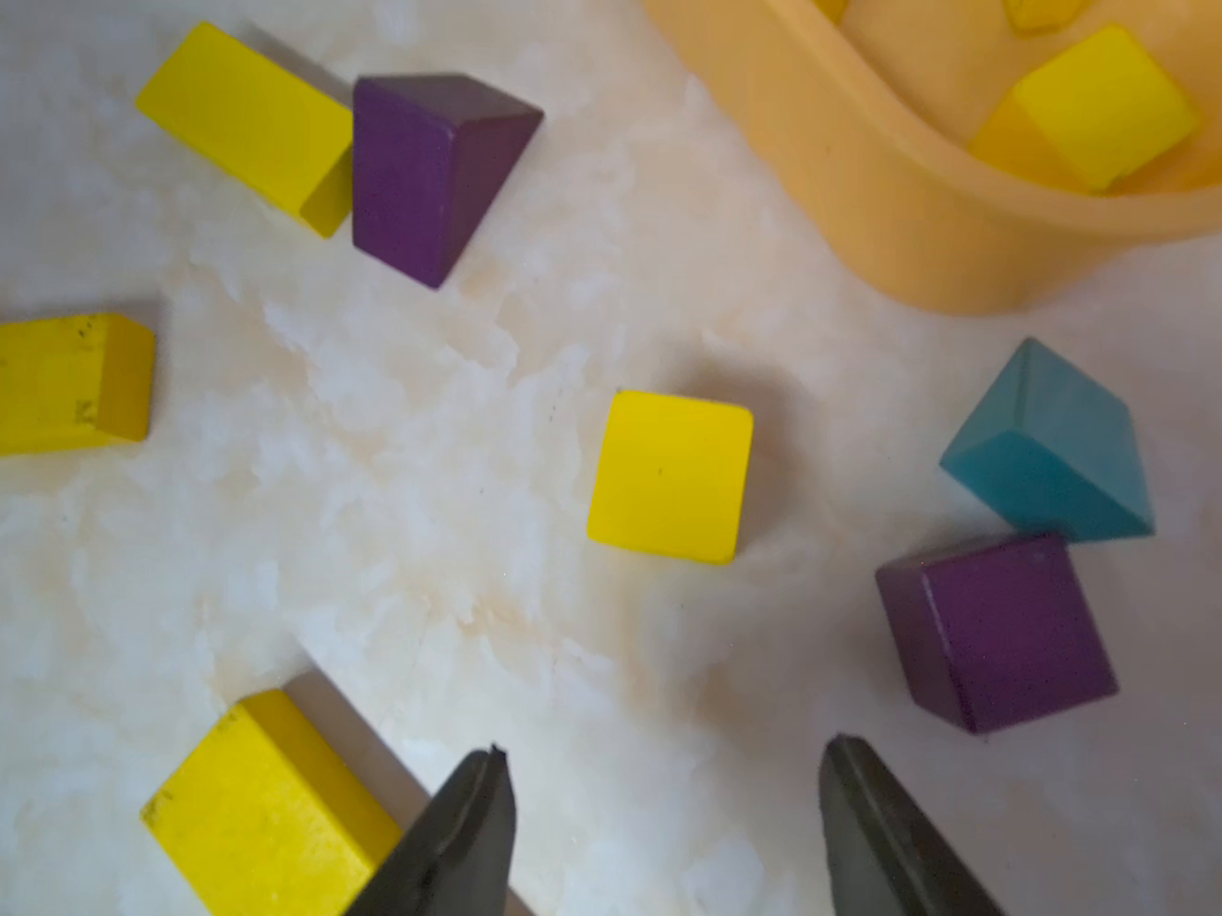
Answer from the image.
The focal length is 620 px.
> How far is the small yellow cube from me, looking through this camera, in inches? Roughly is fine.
5
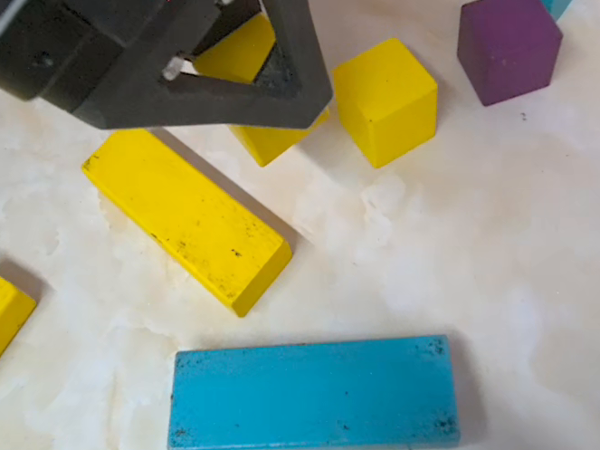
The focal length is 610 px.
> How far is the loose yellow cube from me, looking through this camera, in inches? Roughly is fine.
9
